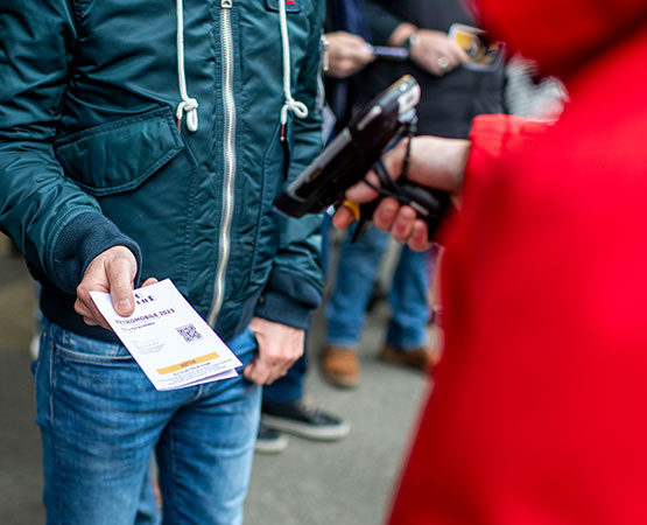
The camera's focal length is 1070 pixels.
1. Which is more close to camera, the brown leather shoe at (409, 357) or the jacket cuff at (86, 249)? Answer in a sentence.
Between the brown leather shoe at (409, 357) and the jacket cuff at (86, 249), the lens is nearest to the jacket cuff.
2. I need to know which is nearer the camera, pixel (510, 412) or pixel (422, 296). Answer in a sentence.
Out of pixel (510, 412) and pixel (422, 296), closest to the camera is pixel (510, 412).
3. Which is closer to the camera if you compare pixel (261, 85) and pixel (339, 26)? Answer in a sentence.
Measured from the camera, the closer of pixel (261, 85) and pixel (339, 26) is pixel (261, 85).
